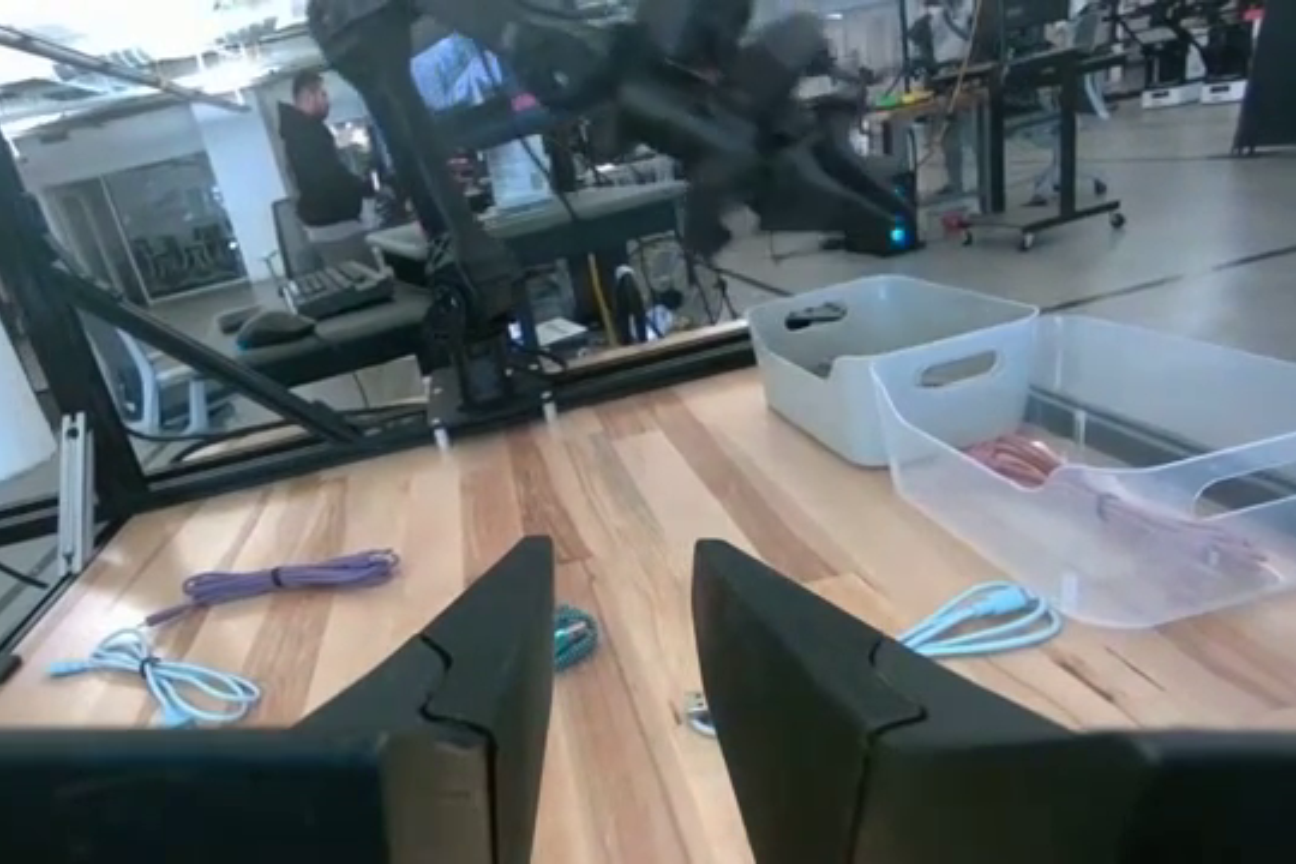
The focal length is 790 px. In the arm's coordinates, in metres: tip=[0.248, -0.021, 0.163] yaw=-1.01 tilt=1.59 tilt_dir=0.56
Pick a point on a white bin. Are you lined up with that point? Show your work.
White bin: at (937, 346)
Going straight down, the gripper lands: below the picture
Offset right in the picture ~ 0.209 m
Offset up in the picture ~ 0.381 m
Picture right, in the arm's axes = (cos(yaw), sin(yaw)) = (cos(-1.01), sin(-1.01)) = (0.532, -0.847)
Picture up, in the arm's axes = (-sin(yaw), cos(yaw)) = (0.847, 0.532)
Move = offset right * picture right + offset up * picture up = 0.209 * (0.532, -0.847) + 0.381 * (0.847, 0.532) = (0.434, 0.026) m
Target = tip + move = (0.248, -0.021) + (0.434, 0.026) = (0.682, 0.005) m
Distance to move = sqrt(0.434**2 + 0.026**2) = 0.435 m
Lined up (within 0.02 m)? 0.435 >= 0.02, so no
